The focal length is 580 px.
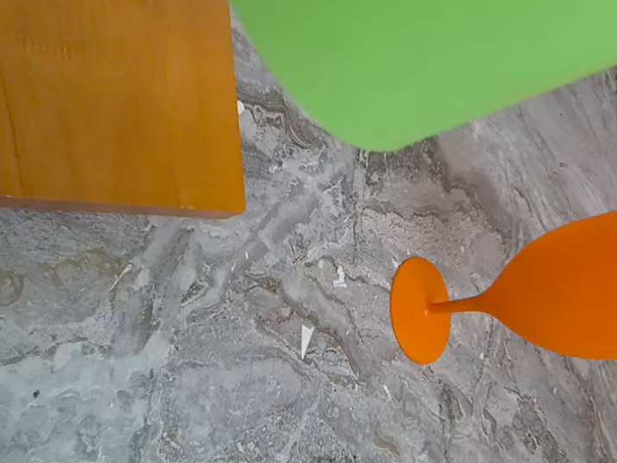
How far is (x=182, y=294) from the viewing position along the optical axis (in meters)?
0.290

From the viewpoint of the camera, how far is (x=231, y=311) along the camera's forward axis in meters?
0.309

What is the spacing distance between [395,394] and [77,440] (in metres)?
0.217

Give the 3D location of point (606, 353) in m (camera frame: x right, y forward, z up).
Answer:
(0.168, 0.320, -0.065)

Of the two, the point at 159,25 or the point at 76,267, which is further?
the point at 159,25

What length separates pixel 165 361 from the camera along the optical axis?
10.93 inches

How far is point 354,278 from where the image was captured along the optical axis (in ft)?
1.253

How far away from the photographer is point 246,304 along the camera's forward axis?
1.040ft

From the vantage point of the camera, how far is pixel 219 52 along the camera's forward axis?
12.02 inches

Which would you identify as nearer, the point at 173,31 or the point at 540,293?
the point at 173,31

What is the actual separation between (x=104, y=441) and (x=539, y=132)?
1.742 ft

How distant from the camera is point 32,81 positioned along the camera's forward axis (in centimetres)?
23.7

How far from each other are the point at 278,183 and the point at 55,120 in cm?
13.8

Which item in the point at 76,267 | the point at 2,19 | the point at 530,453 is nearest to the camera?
the point at 2,19

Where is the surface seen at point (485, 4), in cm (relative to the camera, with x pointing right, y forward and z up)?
(2.7, 8.9, 3.2)

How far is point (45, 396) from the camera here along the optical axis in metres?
0.238

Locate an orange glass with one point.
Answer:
(577, 294)

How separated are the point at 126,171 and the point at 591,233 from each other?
249mm
